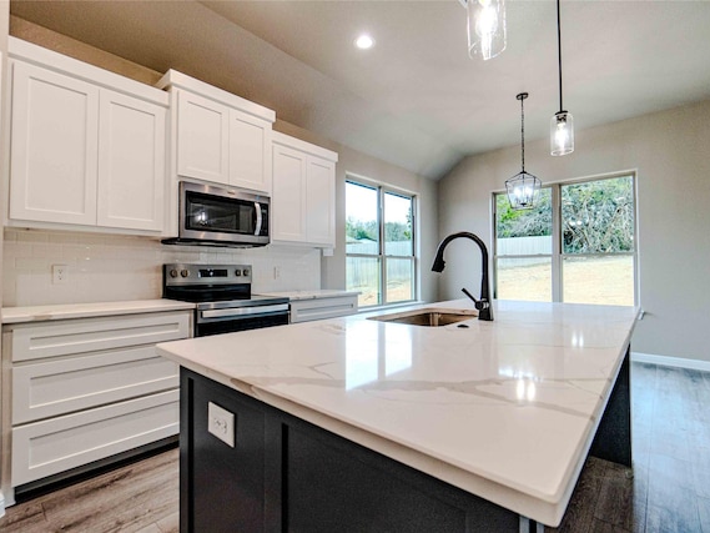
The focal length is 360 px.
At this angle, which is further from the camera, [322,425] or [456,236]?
[456,236]

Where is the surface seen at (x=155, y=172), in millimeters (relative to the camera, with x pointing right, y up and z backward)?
(-1321, 617, -2335)

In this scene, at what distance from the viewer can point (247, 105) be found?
109 inches

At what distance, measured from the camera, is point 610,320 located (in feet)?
5.61

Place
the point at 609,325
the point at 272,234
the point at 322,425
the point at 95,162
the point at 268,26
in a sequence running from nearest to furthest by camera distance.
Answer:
the point at 322,425
the point at 609,325
the point at 95,162
the point at 268,26
the point at 272,234

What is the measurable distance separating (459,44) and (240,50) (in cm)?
171

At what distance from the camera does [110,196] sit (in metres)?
2.13

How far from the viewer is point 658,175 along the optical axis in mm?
4232

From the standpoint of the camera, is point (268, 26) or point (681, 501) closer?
point (681, 501)

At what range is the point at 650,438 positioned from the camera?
240 cm

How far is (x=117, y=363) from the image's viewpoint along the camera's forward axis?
1937 mm

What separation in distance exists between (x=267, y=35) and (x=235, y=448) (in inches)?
112

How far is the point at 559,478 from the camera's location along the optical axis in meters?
0.42

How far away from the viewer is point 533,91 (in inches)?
143

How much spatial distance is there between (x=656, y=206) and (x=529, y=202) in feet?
6.72

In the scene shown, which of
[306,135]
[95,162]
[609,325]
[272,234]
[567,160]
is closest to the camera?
[609,325]

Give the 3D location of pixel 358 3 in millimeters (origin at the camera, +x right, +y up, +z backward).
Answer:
(20, 1751, -2397)

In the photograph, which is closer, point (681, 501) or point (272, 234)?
point (681, 501)

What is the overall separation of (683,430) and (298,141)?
3.66 metres

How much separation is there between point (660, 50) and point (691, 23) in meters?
0.32

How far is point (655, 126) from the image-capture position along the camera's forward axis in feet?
13.9

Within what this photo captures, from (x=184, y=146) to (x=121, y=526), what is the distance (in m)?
2.13

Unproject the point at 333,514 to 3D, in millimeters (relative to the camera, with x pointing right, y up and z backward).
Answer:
(-43, -483, -699)
